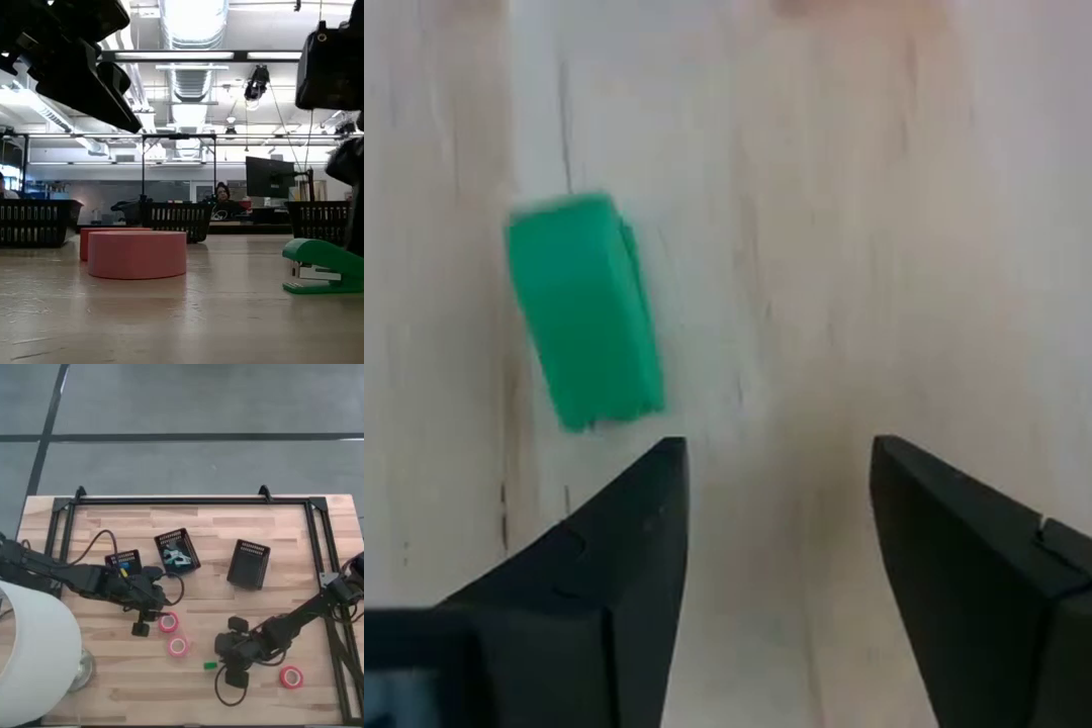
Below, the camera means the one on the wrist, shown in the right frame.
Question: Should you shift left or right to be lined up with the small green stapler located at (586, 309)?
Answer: left

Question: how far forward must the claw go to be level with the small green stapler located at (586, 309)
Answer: roughly 0.009 metres

